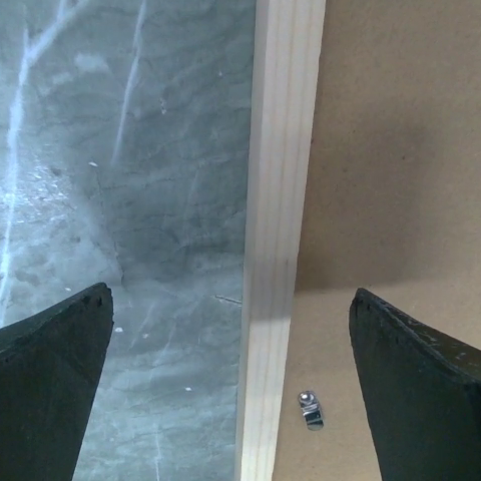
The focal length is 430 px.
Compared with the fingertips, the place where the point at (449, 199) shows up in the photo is higher.
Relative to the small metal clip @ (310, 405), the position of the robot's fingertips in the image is higher.
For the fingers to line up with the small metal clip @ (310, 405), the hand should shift 4 centimetres right.
